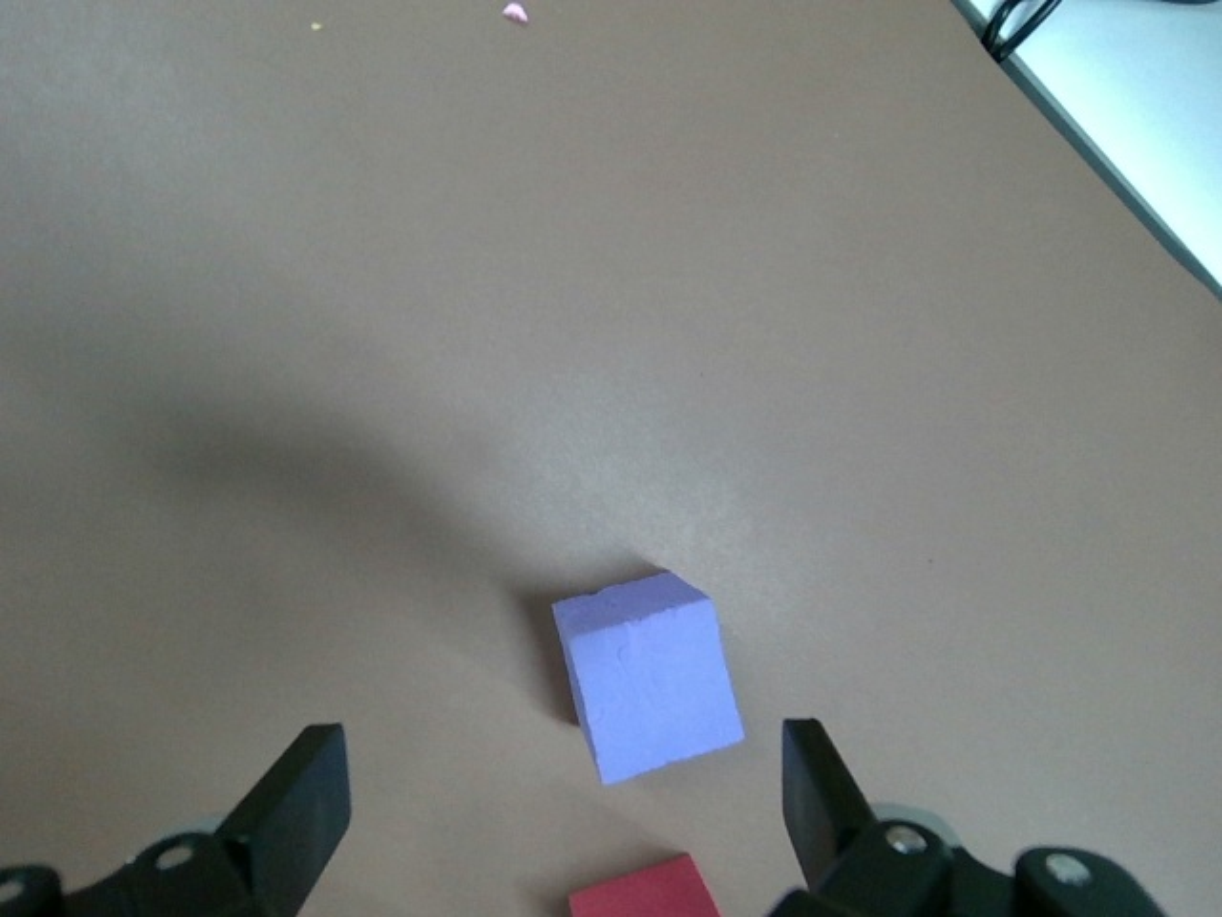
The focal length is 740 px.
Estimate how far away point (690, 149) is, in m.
0.34
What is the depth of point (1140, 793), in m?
0.39
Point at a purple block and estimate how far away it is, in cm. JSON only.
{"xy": [650, 675], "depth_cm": 28.4}
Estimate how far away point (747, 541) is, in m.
0.35
